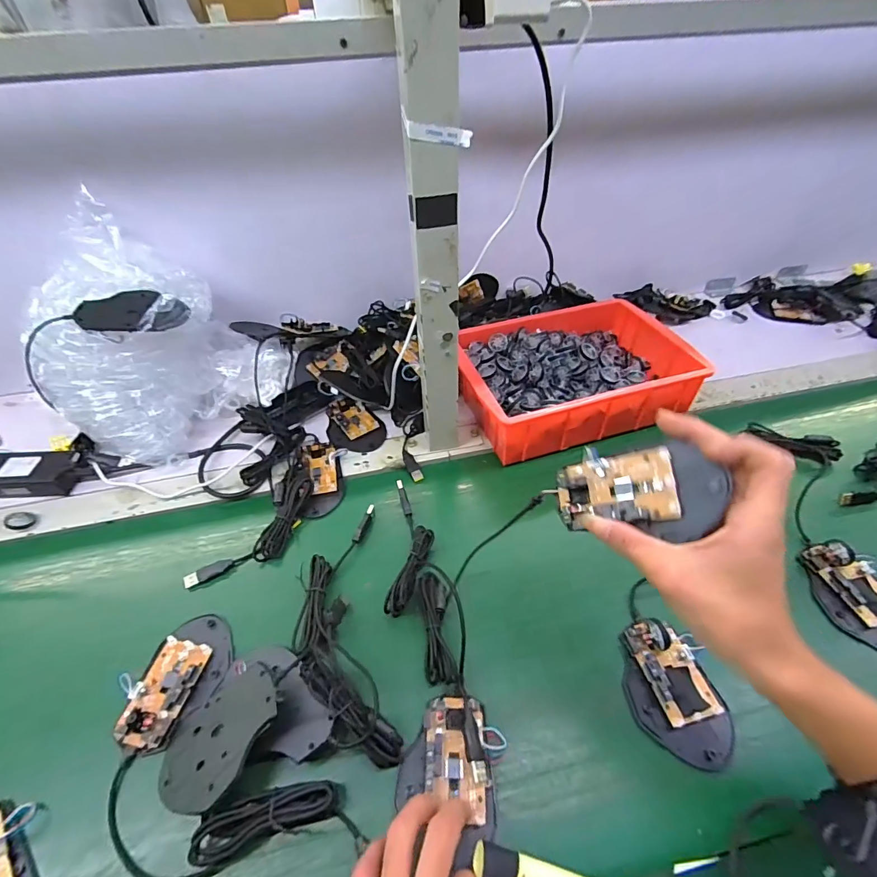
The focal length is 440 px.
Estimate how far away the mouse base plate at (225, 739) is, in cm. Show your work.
Edge pixels: (266, 665), (169, 810)
Physical span ≈ 13.5 cm
Span in pixels = √((266 - 169)² + (810 - 665)²) = 174 px
Distance from the camera = focal length × physical span / span in pixels = 440 × 13.5 / 174 = 34.1 cm
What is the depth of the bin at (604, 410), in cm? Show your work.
Edge pixels: (464, 402), (699, 351)
Physical span ≈ 33.0 cm
Span in pixels = √((699 - 464)² + (402 - 351)²) = 240 px
Distance from the camera = focal length × physical span / span in pixels = 440 × 33.0 / 240 = 60.5 cm
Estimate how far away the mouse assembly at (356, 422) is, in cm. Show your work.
Edge pixels: (326, 431), (387, 431)
Physical span ≈ 8.5 cm
Span in pixels = 387 - 326 = 61 px
Distance from the camera = focal length × physical span / span in pixels = 440 × 8.5 / 61 = 61.3 cm
